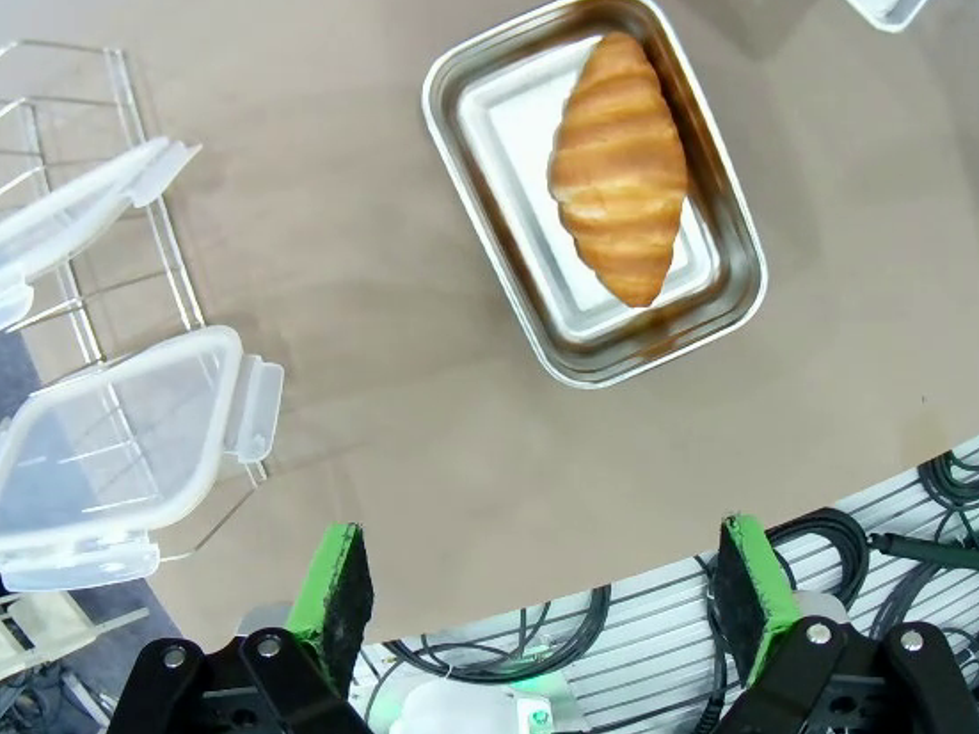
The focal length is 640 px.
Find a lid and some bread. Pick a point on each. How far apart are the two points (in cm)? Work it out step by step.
Lid: pixel (57, 461), depth ≈ 31.7 cm
Bread: pixel (619, 173), depth ≈ 31.1 cm
Gap in the image plane ≈ 36.6 cm
Depth gap = 31.7 - 31.1 = 0.6 cm
Total distance = √(gap in the image plane² + depth gap²) = √(36.6² + 0.6²) = 36.6 cm
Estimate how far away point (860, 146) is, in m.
0.345
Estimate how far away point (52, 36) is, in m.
0.320
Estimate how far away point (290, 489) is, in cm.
40.8
